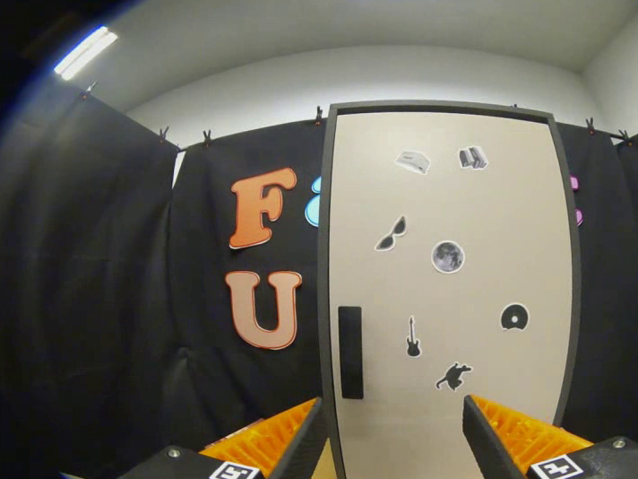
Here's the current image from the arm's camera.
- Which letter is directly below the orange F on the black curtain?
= The letter U
- Does the closed cabinet door at <448, 305> lie beyond 30 in of the camera?
= No.
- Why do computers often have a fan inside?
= A fan moves air through the computer to keep its parts from overheating.
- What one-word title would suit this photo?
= Stickers
- How far does the camera sit from point <443, 67>? [inches]
= 57.1
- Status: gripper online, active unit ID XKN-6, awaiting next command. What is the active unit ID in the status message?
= The active unit ID is XKN-6.
- Checking: how far is point <199, 436> from the closed cabinet door at <448, 305>? [inches]
= 45.1
- Where along the depth axis is point <314, 229>, counting from the camera? [inches]
= 38.5
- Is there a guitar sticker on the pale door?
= Yes, there is.
